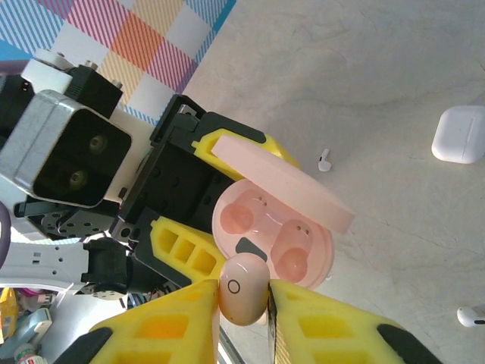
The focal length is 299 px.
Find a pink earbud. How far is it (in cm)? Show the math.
Location: (242, 290)
Endpoints: (240, 325), (247, 252)
Apparent size = sqrt((247 - 240)**2 + (325 - 252)**2) = 73 px
Actual size ~ 2.1 cm
Depth = focal length * actual size / apparent size = 299 * 2.1 / 73 = 8.6 cm
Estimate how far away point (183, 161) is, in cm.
17.6
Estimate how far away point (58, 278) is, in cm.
40.4
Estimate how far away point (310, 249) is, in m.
0.12
